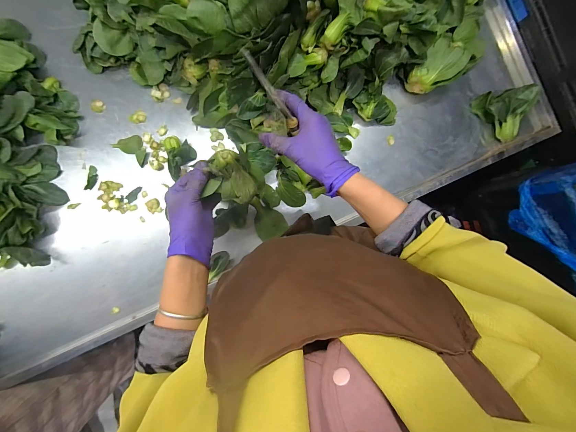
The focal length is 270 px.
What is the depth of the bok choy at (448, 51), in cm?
59.1
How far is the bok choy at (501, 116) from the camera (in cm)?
60.0
